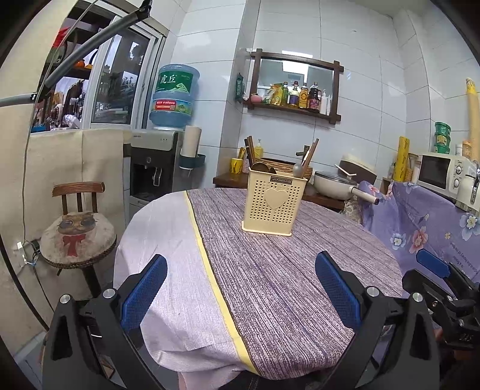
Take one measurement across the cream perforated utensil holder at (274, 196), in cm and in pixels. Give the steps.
True span: about 13.0 cm
Opposite edges: (246, 199), (298, 206)
Span in the image = sqrt((298 - 246)^2 + (206 - 199)^2) = 52 px
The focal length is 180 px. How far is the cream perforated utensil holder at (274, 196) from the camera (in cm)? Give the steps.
Depth = focal length * true span / span in the image = 180 * 13.0 / 52 = 45.0 cm
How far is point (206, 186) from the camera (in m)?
1.17
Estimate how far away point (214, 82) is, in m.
0.97
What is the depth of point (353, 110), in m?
1.14
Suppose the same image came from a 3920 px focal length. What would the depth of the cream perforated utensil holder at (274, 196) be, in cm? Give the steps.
Depth = focal length * true span / span in the image = 3920 * 13.0 / 52 = 980.0 cm
